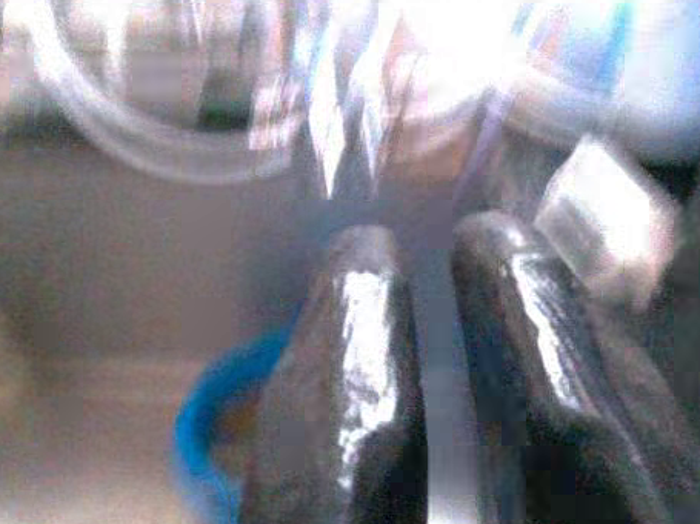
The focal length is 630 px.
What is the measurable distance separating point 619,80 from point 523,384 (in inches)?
10.73

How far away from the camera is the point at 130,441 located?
522 mm

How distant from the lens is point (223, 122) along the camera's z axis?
413 mm

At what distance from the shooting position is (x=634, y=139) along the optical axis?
0.286 meters

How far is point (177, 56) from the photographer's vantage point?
0.396 metres

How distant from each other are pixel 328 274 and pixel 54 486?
505mm

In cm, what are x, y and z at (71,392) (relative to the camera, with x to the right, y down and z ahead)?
(-23.1, 10.8, 51.2)

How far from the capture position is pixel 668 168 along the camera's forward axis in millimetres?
280

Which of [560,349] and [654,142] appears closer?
[560,349]

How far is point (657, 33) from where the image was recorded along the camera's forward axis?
0.257m

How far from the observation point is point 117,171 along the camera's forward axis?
0.431m

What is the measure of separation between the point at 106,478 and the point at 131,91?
0.303 meters

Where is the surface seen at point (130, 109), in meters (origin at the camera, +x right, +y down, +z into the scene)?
(-0.147, -0.102, 0.412)

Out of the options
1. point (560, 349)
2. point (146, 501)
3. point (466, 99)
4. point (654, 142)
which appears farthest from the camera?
point (146, 501)

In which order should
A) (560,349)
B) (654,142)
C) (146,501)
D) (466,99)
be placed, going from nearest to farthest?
1. (560,349)
2. (654,142)
3. (466,99)
4. (146,501)

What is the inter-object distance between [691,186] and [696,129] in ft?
0.086

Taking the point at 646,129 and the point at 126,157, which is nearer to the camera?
the point at 646,129

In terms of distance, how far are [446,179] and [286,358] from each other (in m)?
0.361

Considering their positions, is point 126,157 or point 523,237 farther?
point 126,157

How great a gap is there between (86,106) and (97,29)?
0.214 ft

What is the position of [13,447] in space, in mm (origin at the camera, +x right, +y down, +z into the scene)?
(-284, 157, 522)

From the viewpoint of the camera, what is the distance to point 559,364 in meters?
0.059

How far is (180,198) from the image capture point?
17.01 inches
